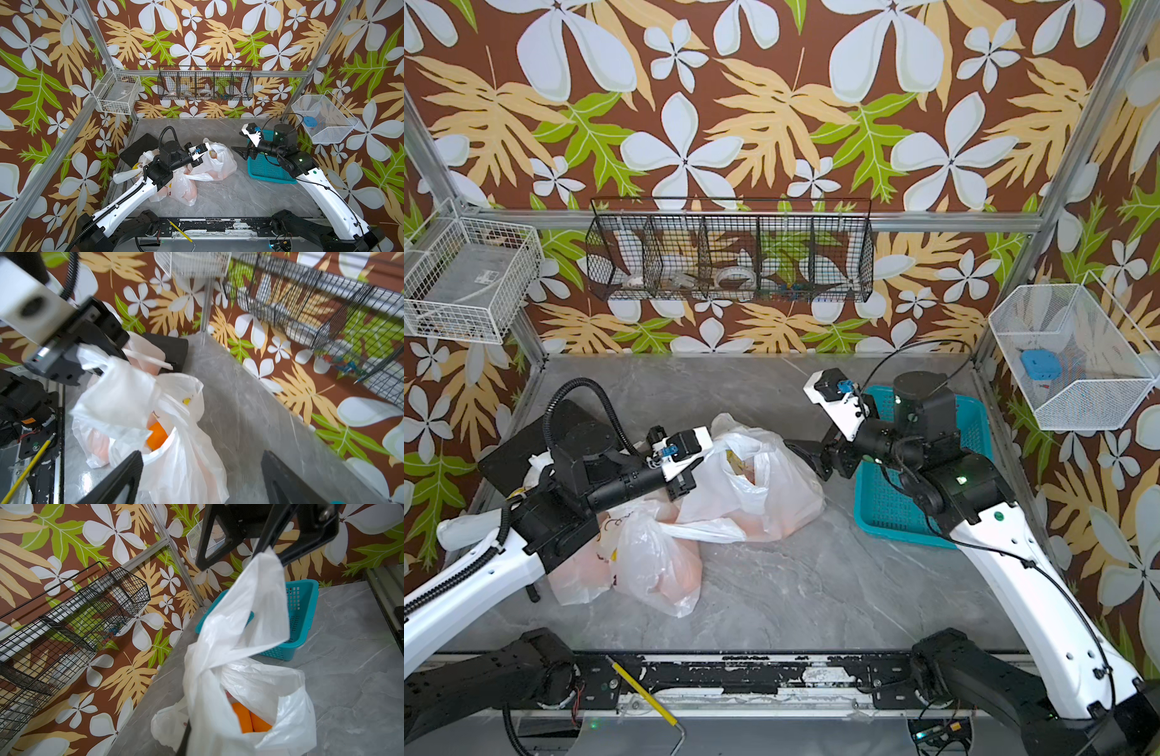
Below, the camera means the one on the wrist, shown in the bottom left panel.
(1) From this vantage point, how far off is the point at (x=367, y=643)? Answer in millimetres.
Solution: Depth: 347 mm.
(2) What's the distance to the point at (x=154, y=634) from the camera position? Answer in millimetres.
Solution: Looks like 667 mm.
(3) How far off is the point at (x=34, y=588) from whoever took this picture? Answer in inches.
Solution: About 14.7 in from the camera.
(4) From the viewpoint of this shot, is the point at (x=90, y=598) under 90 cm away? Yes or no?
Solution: yes
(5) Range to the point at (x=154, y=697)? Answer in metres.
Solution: It's roughly 0.541 m from the lens.
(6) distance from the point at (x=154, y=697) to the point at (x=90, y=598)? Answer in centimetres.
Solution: Looks like 39.1 cm.
